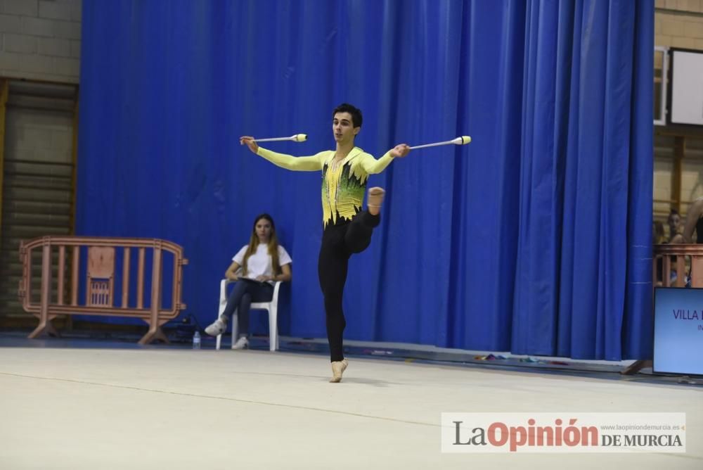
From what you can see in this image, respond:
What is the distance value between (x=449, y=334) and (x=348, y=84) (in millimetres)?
2316

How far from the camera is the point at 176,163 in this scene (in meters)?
17.2

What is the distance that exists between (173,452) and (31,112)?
44.0 feet

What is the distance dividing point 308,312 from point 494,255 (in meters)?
2.50

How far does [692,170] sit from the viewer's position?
21.5 m

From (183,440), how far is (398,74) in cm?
855

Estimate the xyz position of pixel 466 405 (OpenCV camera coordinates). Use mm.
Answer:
(464, 688, 8242)

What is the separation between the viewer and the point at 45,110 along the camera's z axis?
1886cm

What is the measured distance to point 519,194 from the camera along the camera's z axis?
518 inches

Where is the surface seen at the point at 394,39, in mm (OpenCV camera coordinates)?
(306, -1379, 14430)

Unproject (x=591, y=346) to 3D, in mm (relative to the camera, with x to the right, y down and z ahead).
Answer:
(1449, 673, 12320)

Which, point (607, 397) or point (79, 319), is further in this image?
point (79, 319)

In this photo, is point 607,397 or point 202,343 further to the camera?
point 202,343

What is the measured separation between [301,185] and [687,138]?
23.3 ft

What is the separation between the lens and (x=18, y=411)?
7.26 m

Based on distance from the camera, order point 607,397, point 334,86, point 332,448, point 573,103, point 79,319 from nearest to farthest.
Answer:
point 332,448 → point 607,397 → point 573,103 → point 334,86 → point 79,319

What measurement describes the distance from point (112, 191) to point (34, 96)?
1.53 m

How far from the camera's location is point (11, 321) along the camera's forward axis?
61.1 feet

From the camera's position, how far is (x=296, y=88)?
15.7 meters

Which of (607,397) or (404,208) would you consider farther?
(404,208)

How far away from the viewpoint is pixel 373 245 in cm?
1448

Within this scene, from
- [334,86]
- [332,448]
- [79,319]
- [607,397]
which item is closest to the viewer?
[332,448]

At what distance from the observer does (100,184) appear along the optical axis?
1803 cm
